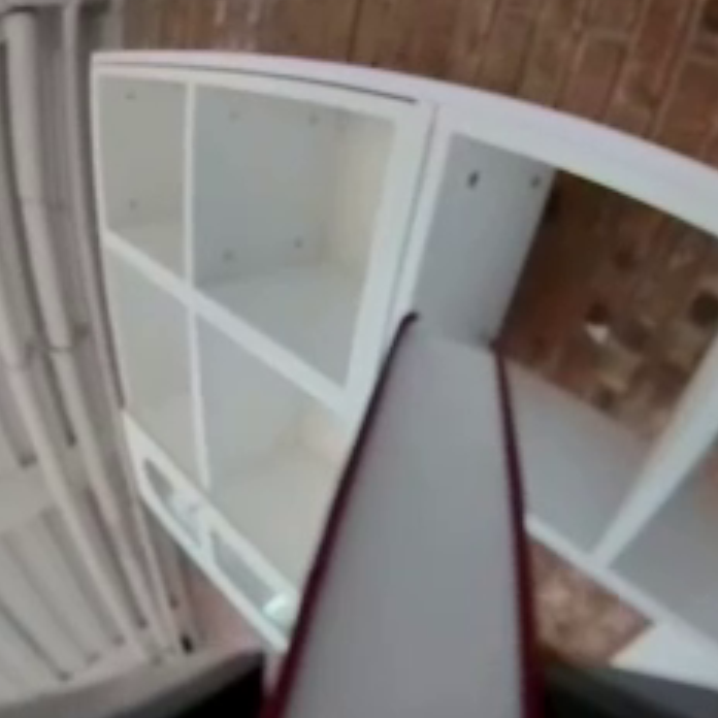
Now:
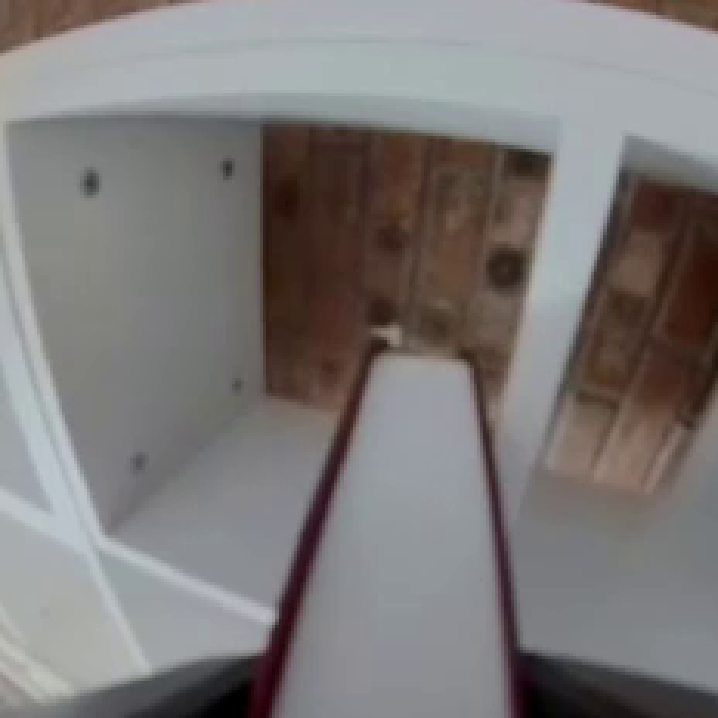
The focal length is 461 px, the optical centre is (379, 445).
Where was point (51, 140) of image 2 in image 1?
[467, 150]
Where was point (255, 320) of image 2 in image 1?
[509, 292]
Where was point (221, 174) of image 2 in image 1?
[531, 186]
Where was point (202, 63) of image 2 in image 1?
[614, 172]
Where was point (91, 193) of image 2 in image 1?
[472, 187]
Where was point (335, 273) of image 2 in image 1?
[572, 273]
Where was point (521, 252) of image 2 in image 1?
out of view
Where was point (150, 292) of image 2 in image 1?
[471, 257]
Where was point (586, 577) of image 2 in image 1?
[699, 548]
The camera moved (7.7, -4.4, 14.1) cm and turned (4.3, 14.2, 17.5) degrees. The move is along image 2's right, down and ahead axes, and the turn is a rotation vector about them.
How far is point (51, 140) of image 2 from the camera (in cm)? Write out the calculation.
In image 1: (467, 150)
Lens distortion: too large to triangulate
Depth ~ 16.4 cm
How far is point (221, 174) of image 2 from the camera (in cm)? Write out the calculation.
In image 1: (531, 186)
Lens distortion: too large to triangulate
Depth ~ 28.9 cm
